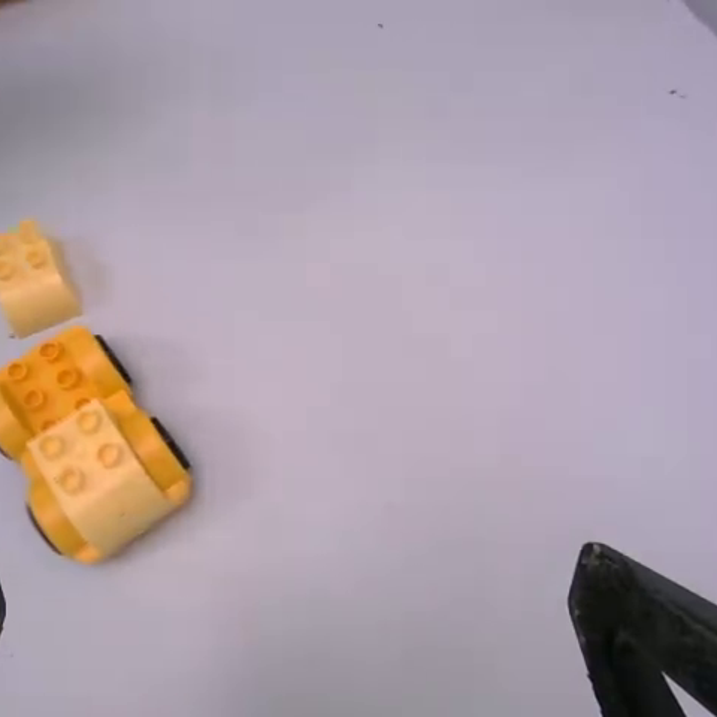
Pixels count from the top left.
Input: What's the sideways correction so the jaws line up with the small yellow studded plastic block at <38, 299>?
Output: It's 11.6 cm left.
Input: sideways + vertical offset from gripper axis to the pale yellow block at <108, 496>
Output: Go 6.5 cm left and 6.3 cm down.
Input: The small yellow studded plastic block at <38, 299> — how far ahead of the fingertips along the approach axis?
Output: Looks like 18.8 cm.
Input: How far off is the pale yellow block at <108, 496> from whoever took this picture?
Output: Around 21.3 cm.
